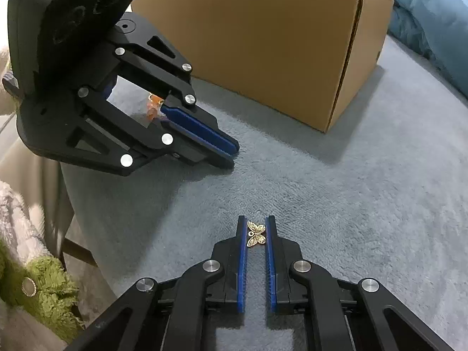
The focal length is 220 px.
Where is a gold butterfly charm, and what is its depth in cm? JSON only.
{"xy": [255, 233], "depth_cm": 11.6}
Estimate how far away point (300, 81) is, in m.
0.147
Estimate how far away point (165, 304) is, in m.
0.062
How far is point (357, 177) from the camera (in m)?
0.144
